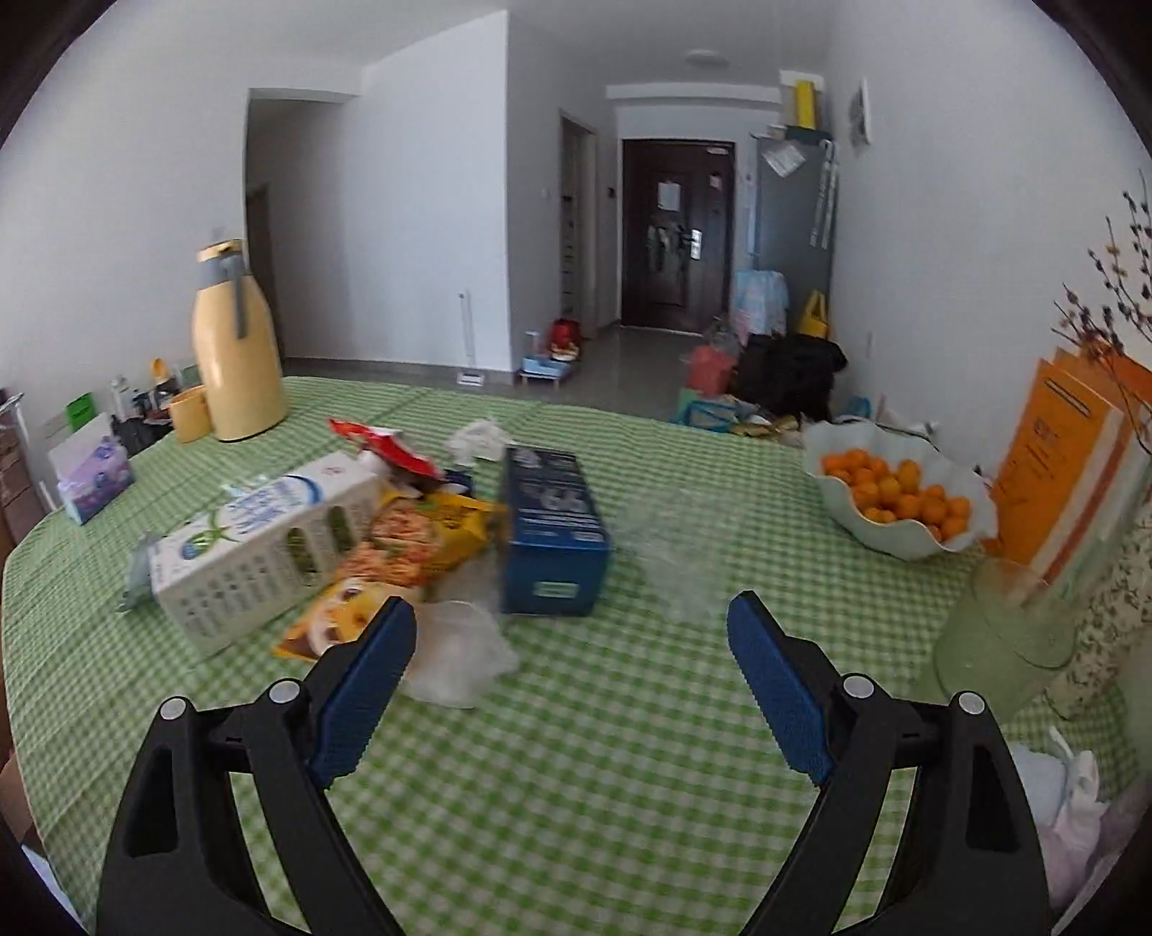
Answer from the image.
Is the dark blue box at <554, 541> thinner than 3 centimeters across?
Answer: No
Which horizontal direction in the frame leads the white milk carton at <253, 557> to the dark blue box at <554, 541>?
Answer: Right
